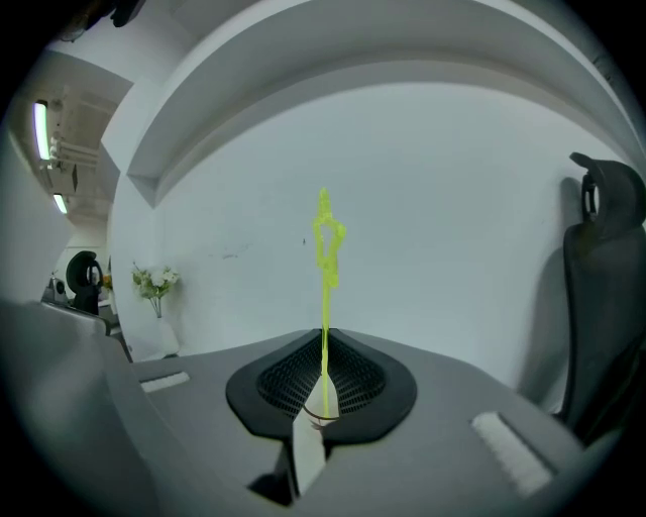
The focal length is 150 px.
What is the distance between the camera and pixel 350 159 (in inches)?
8.33

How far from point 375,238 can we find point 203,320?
0.46m

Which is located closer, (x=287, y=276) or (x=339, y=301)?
(x=339, y=301)

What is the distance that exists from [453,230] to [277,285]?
0.28 m

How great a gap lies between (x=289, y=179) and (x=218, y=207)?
189mm

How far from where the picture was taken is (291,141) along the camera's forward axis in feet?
0.79

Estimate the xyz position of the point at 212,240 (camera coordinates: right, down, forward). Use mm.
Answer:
(-257, -35, 304)

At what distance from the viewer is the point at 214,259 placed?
303mm

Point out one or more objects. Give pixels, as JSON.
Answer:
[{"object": "star stick", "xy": [324, 292]}]

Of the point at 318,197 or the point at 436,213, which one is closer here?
the point at 436,213

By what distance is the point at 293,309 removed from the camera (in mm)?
244

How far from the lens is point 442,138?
167mm

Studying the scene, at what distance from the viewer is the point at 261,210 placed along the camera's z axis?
26.0 cm

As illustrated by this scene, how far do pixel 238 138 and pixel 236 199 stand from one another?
165 mm

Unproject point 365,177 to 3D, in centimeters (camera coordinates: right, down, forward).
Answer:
(6.1, -11.6, 20.6)

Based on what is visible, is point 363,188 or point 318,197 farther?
point 318,197

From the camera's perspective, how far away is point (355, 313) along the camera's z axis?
21.4 cm

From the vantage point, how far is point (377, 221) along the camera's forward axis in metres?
0.20
